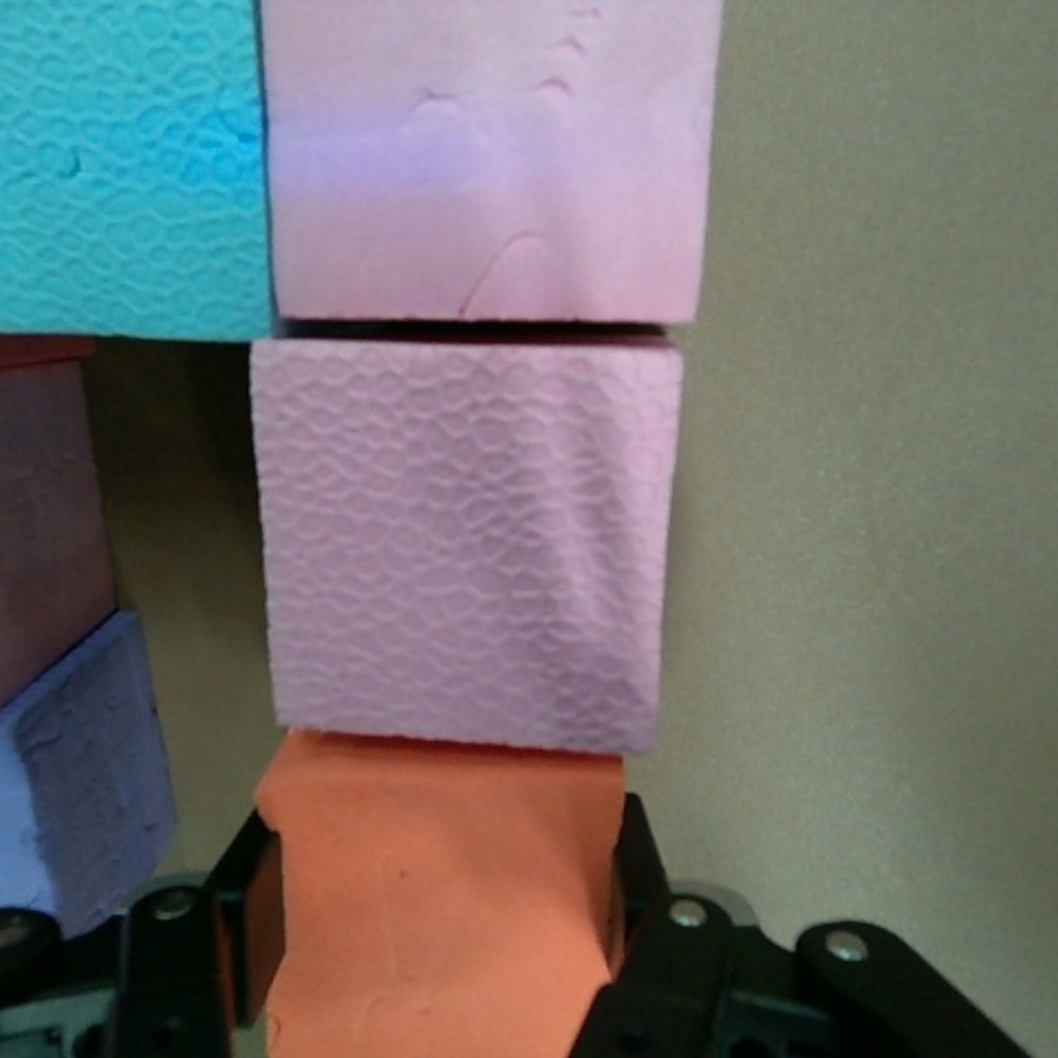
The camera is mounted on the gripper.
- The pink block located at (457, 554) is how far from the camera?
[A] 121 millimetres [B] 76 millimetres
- A
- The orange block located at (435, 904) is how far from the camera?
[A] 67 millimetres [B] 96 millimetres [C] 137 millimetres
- C
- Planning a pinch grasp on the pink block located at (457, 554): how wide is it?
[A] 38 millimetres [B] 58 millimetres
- B
